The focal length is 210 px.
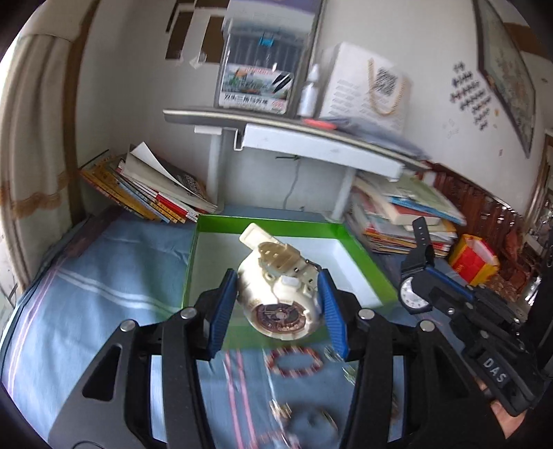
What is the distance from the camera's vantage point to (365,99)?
15.06 inches

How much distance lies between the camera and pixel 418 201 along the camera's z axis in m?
0.375

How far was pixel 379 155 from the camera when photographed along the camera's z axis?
277 millimetres

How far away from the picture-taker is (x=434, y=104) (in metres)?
0.524

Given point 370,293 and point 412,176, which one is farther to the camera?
point 412,176

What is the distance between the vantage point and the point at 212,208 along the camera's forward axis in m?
0.438

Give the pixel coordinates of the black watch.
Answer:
(413, 294)

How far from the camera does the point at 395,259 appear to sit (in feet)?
1.469

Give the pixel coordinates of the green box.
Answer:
[194, 256]

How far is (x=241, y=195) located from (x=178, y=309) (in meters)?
0.380

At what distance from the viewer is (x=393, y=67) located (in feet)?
1.100

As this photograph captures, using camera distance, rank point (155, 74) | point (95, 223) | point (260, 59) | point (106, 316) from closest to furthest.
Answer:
point (106, 316) → point (260, 59) → point (95, 223) → point (155, 74)

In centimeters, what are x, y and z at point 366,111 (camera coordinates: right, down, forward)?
(19.9, -23.9, 39.7)

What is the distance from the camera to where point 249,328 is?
0.627 ft

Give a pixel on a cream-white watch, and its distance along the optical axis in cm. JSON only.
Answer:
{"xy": [280, 297], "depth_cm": 9.6}

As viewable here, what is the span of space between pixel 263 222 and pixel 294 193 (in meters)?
0.266

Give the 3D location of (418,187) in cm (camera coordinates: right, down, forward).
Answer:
(38.4, -8.6, 47.7)

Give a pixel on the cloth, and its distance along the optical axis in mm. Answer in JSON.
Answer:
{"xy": [104, 276], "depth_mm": 247}

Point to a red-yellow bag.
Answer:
(474,259)

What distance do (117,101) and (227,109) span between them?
33.8 centimetres

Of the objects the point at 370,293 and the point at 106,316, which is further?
the point at 370,293

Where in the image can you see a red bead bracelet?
(296,361)

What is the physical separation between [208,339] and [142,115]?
556mm
